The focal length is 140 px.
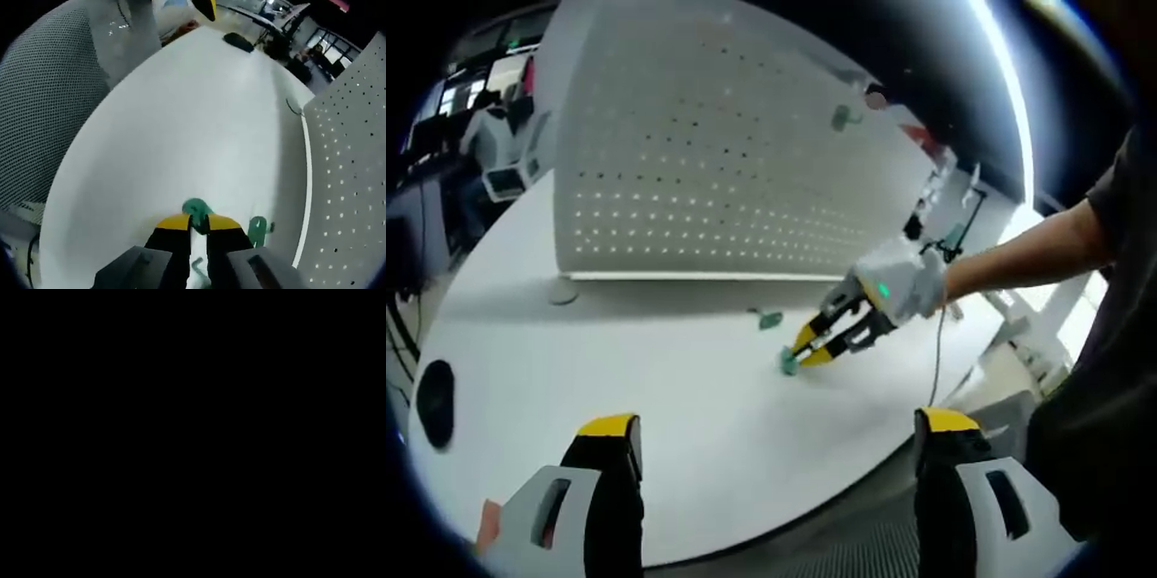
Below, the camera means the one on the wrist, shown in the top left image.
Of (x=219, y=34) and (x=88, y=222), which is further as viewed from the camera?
(x=219, y=34)

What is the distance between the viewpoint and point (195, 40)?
285 millimetres

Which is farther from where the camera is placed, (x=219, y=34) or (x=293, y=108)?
(x=219, y=34)

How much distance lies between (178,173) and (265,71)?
14.17 inches

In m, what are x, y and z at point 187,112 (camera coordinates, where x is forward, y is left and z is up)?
(0.180, 0.008, 0.042)

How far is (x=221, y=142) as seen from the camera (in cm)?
17.4

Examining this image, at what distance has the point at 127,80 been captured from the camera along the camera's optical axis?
18.1cm

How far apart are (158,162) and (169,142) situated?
0.025 metres

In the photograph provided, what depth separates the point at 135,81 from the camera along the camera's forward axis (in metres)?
0.183

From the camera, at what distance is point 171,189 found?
0.136 m

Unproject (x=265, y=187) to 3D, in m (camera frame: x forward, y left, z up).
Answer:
(0.163, -0.097, -0.056)

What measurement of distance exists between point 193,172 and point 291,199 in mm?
162

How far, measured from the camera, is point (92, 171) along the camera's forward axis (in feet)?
0.396

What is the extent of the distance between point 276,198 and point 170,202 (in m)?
0.143

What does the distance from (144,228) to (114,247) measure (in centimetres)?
4.2

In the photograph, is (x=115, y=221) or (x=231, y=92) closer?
(x=115, y=221)

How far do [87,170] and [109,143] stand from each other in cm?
4.0

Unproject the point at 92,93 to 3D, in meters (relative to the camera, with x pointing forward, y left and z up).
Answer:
(0.264, 0.248, 0.125)

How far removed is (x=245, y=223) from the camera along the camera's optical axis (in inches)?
5.39

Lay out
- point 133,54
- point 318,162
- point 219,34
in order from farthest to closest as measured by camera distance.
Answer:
point 219,34 > point 133,54 > point 318,162

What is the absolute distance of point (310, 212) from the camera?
0.150 metres

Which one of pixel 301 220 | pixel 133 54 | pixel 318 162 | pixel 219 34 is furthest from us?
pixel 219 34

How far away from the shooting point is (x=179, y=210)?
129 mm
